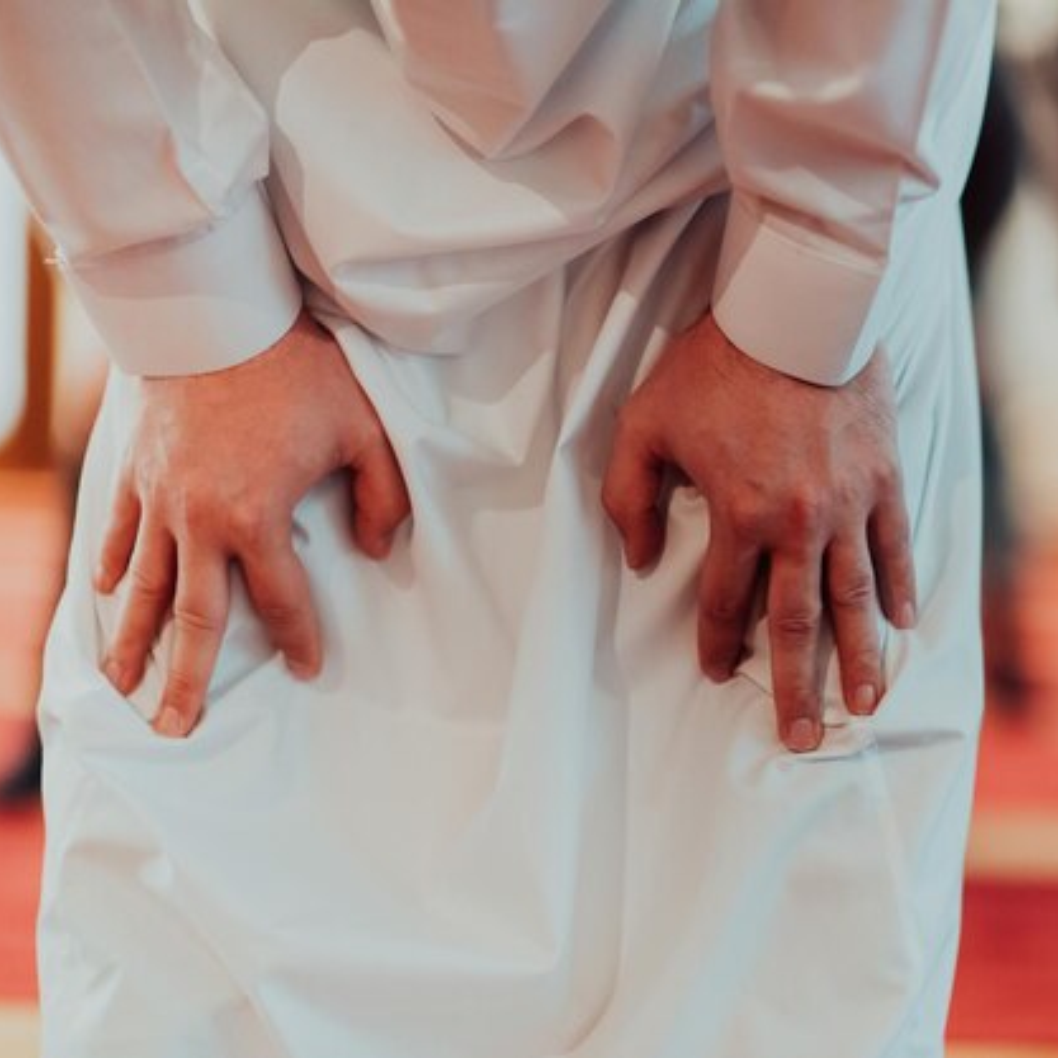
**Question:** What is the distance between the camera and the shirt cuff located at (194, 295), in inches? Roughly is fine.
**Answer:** 63 in

